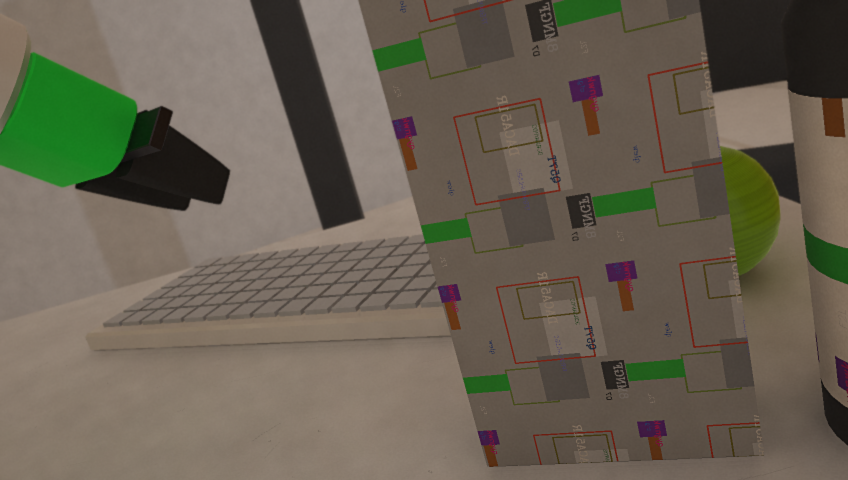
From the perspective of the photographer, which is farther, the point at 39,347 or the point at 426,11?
the point at 39,347

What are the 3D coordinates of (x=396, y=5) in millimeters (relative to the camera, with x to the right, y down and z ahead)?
(-8, -69, 217)

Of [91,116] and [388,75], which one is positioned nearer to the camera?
[388,75]

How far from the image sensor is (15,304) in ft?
11.578

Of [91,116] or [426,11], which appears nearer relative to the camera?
[426,11]

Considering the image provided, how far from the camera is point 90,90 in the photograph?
0.985ft

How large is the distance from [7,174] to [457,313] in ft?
12.162

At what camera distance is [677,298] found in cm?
22.6

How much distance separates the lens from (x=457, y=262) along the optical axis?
242mm

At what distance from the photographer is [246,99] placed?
363.9 centimetres

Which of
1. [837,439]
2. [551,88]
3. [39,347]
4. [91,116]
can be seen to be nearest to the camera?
[551,88]

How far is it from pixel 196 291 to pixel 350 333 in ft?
0.541

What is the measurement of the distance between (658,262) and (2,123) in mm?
244

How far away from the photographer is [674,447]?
0.803 feet

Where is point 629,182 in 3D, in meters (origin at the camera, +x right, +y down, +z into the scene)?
(0.060, -0.017, 0.217)

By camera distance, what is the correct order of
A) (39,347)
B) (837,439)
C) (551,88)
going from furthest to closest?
(39,347), (837,439), (551,88)

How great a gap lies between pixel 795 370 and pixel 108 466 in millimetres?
301

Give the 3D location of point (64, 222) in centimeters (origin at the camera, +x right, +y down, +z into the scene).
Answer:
(-171.0, -8.3, 351.5)

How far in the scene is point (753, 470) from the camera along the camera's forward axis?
0.233 meters

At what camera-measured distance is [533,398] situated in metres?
0.253

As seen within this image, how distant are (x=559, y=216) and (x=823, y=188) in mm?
73

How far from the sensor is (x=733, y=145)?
332.8 cm

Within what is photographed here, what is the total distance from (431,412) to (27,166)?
0.676 feet
